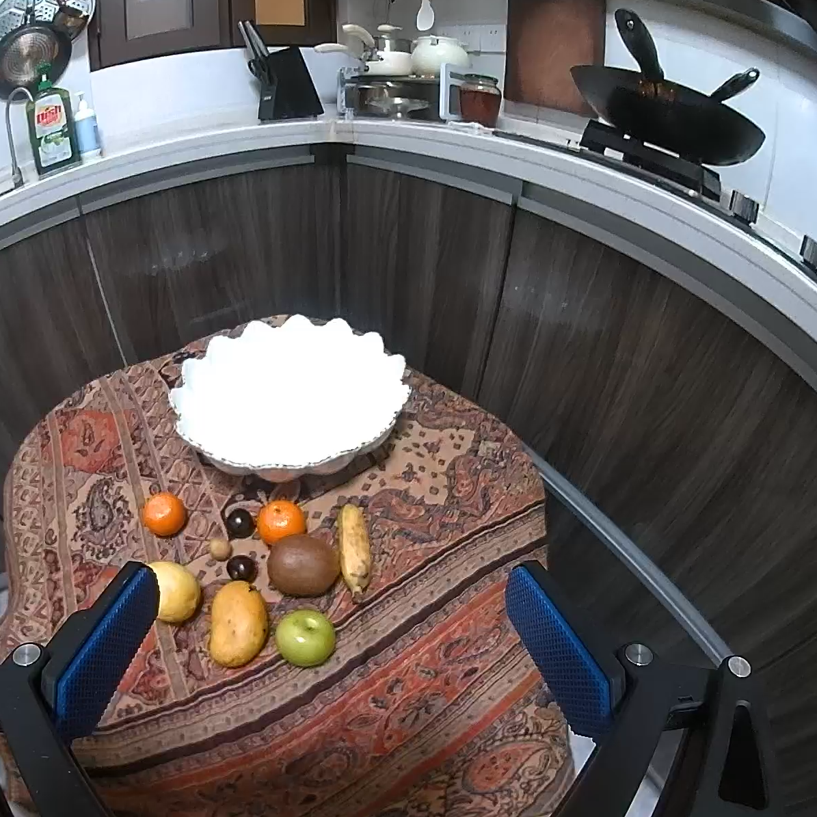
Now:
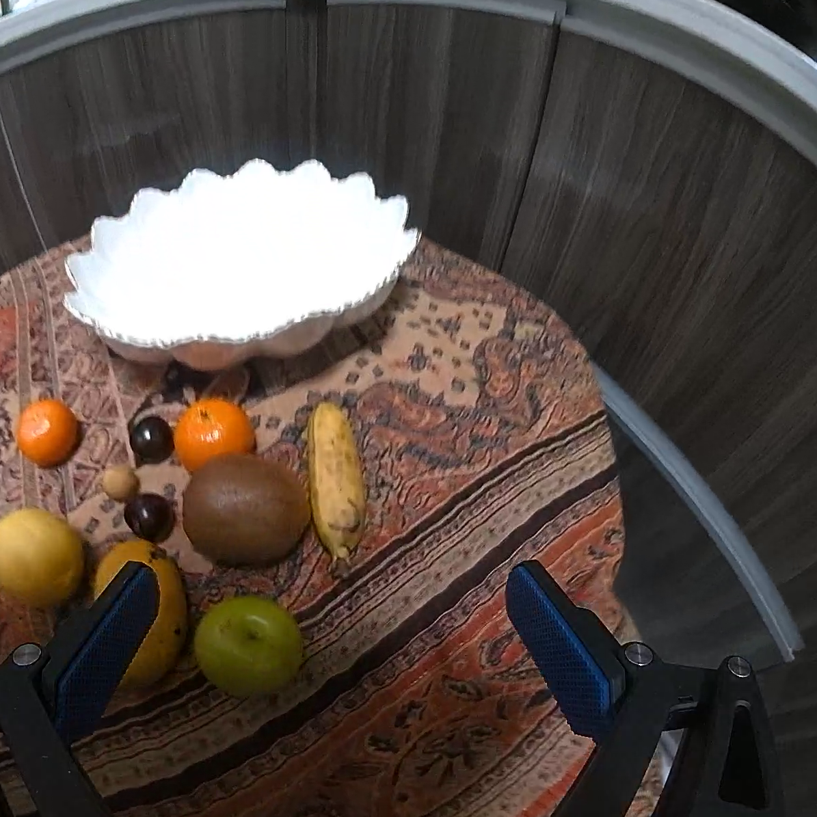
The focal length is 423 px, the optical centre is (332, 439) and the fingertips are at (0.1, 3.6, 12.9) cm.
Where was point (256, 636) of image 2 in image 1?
[311, 628]
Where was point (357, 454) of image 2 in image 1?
[367, 535]
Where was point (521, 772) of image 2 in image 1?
[457, 714]
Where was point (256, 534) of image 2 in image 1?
[310, 578]
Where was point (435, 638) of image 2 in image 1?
[411, 640]
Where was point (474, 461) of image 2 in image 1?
[441, 539]
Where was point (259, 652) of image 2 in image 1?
[313, 637]
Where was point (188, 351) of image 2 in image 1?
[267, 472]
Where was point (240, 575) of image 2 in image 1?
[298, 603]
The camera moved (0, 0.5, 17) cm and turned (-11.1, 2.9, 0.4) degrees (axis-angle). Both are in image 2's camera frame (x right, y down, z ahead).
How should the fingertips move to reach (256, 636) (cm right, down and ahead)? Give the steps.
Same point in image 1: (311, 628)
Lens distortion: too large to triangulate
Depth ≈ 16.0 cm
Right of the camera ≈ -3.2 cm
Down from the camera ≈ 8.2 cm
From the fingertips = (right, down, depth) - fingertips = (-3.2, 8.2, 16.0) - (0.1, 3.6, 12.9) = (-3.3, 4.6, 3.1) cm
Is that point where the fingertips would close? no
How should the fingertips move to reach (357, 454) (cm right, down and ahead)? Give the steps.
Same point in image 1: (367, 535)
Lens distortion: too large to triangulate
Depth ≈ 23.4 cm
Right of the camera = (x - centre x) * depth / focal length = (357 - 332) * 23.4 / 423 = 1.4 cm
Down from the camera = (y - centre y) * depth / focal length = (454 - 439) * 23.4 / 423 = 0.8 cm
From the fingertips = (right, down, depth) - fingertips = (1.4, 0.8, 23.4) - (0.1, 3.6, 12.9) = (1.3, -2.8, 10.5) cm
Is that point where the fingertips would close? no
